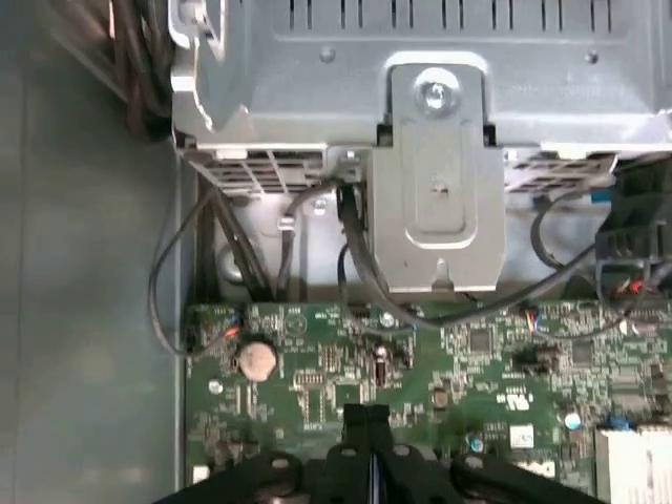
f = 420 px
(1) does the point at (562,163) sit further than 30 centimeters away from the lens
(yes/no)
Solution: no
